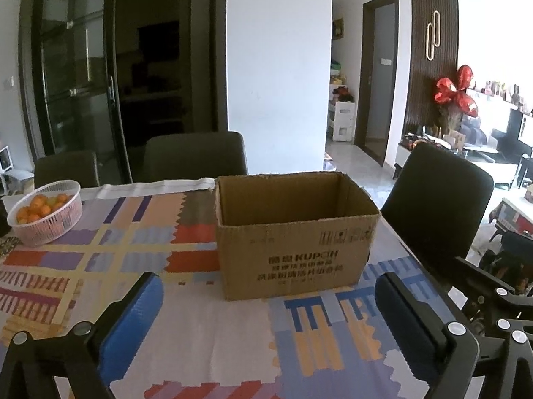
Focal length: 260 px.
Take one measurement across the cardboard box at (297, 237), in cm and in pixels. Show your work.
True size ≈ 20.3 cm
Edges: (294, 173), (301, 293)
Apparent size = √((301 - 294)² + (293 - 173)²) = 120 px
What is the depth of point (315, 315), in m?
0.364
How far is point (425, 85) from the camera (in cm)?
206.7
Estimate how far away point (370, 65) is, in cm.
300.3
